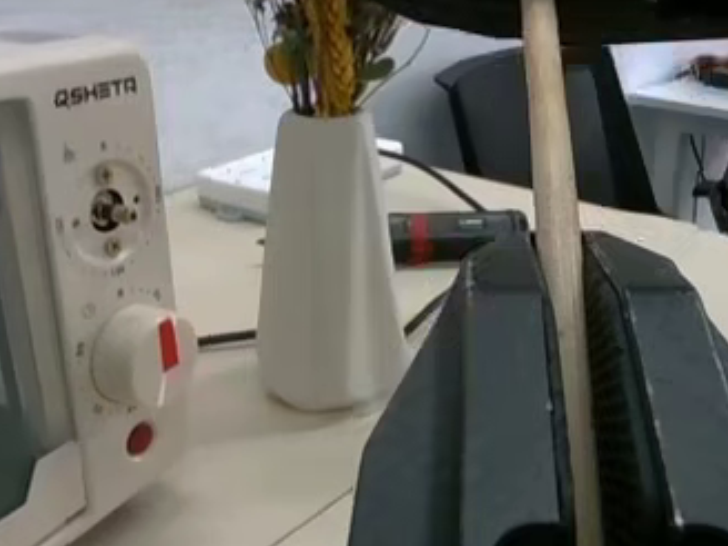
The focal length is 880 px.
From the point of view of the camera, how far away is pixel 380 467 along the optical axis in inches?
2.67

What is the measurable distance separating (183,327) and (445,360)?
31.5 cm

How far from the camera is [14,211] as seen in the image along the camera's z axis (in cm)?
31.3

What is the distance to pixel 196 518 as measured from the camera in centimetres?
42.4

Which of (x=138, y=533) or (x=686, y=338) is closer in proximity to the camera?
(x=686, y=338)

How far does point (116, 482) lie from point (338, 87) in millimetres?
205

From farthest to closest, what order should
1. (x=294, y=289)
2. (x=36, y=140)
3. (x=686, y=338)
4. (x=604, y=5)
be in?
(x=294, y=289) → (x=36, y=140) → (x=604, y=5) → (x=686, y=338)

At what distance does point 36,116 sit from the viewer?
305 mm

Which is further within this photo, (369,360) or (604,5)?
(369,360)

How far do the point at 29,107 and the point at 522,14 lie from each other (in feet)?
0.749

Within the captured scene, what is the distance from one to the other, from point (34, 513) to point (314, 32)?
242mm

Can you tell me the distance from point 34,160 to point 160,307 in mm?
83

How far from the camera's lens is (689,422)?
6.3 cm

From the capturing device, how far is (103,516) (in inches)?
15.02

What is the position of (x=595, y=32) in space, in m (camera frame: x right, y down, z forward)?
(0.036, -0.038, 0.133)

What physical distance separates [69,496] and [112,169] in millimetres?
129

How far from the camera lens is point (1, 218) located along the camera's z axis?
0.311 m

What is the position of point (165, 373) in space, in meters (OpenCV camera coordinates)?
(-0.080, 0.041, 0.375)

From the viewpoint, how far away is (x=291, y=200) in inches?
17.89

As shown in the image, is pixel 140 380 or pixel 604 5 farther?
pixel 140 380

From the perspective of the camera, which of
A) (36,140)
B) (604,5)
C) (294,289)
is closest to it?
(604,5)

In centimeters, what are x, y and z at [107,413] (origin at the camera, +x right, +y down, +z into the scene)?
(-10.1, 5.5, 36.9)

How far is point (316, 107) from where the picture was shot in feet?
1.459
